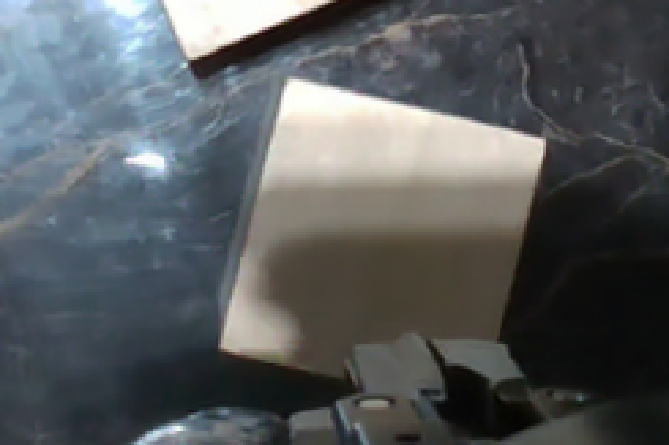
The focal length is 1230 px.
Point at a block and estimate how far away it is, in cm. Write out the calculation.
Position in the image: (389, 206)
Endpoints: (250, 211), (512, 277)
Size in pixels = sqrt((512 - 250)**2 + (277 - 211)**2) = 270 px
Real size ~ 5.7 cm
Depth = focal length * real size / size in pixels = 1230 * 5.7 / 270 = 26.0 cm
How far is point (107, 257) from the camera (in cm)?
31.9
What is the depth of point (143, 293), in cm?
32.0
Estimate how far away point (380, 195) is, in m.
0.263
